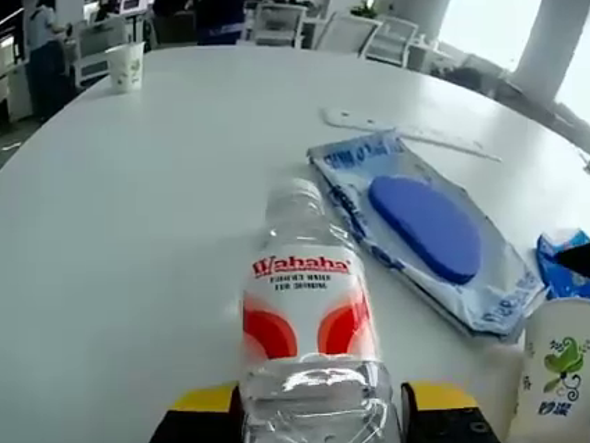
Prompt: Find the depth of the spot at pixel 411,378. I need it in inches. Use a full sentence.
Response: The spot at pixel 411,378 has a depth from the camera of 5.1 in.

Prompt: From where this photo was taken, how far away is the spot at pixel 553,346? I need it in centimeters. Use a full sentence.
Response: The spot at pixel 553,346 lies at roughly 9.5 cm from the camera.

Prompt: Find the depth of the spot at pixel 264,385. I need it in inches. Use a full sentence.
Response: The distance from the camera to the spot at pixel 264,385 is 3.1 in.

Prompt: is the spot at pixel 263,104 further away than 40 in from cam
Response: no

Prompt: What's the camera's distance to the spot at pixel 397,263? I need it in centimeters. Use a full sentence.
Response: The spot at pixel 397,263 appears at a camera distance of 17.8 cm.

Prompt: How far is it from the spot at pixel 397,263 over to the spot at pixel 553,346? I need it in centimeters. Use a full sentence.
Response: Measured point to point, the spot at pixel 397,263 and the spot at pixel 553,346 are 11.0 cm apart.

